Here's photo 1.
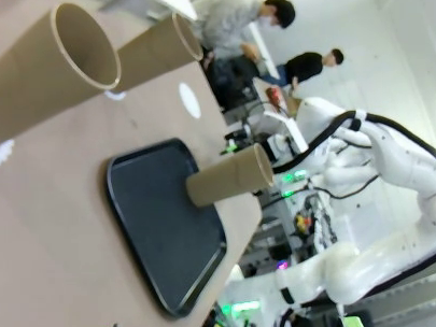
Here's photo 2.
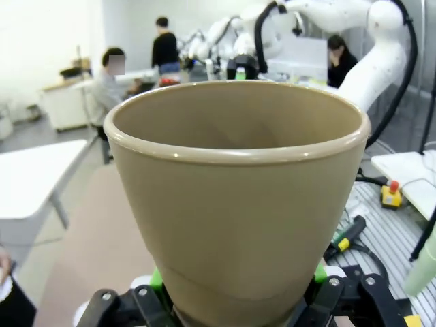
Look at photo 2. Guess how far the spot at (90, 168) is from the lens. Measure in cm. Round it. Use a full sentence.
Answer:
The distance between the lens and the spot at (90, 168) is 255cm.
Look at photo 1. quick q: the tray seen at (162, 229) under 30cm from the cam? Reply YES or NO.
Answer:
NO
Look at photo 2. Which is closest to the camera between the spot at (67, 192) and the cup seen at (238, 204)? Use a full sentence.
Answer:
Of the spot at (67, 192) and the cup seen at (238, 204), the lower depth value goes to the cup seen at (238, 204).
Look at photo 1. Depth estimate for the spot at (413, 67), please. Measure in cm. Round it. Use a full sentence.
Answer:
Seen from the camera, the spot at (413, 67) lies at a depth of 454cm.
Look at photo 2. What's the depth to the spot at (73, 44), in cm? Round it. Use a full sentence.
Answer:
The spot at (73, 44) appears at a camera distance of 347cm.
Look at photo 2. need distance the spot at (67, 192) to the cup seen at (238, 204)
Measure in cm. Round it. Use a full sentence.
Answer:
The distance separating the spot at (67, 192) and the cup seen at (238, 204) is roughly 260cm.
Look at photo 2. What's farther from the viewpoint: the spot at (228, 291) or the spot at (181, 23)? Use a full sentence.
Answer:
Of the spot at (228, 291) and the spot at (181, 23), the more distant from the viewpoint is the spot at (181, 23).
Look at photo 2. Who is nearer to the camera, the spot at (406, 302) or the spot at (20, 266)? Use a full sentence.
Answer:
Weighing the spot at (406, 302) against the spot at (20, 266) for camera distance, the nearer is the spot at (406, 302).
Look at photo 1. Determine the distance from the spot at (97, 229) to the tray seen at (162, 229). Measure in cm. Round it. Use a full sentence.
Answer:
The 3D distance between the spot at (97, 229) and the tray seen at (162, 229) comes to 16cm.
